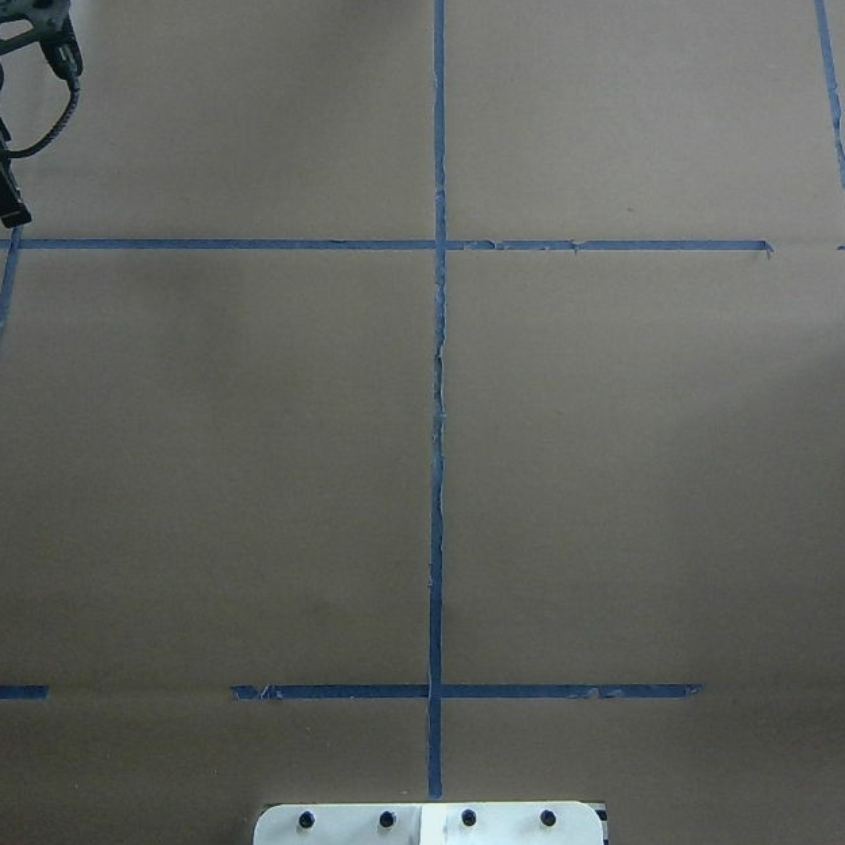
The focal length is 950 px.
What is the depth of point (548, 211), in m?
0.909
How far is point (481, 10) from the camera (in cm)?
99.4
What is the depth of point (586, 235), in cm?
90.1
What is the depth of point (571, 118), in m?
0.946
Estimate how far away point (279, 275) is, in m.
0.890
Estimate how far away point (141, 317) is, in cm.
86.6
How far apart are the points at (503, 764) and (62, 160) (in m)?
0.692
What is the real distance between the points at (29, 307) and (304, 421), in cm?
28.0
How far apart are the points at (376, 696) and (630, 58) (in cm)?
66.7
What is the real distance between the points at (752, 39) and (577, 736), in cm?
70.3
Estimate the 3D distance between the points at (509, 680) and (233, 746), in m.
0.222
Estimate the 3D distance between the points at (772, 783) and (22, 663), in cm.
60.2
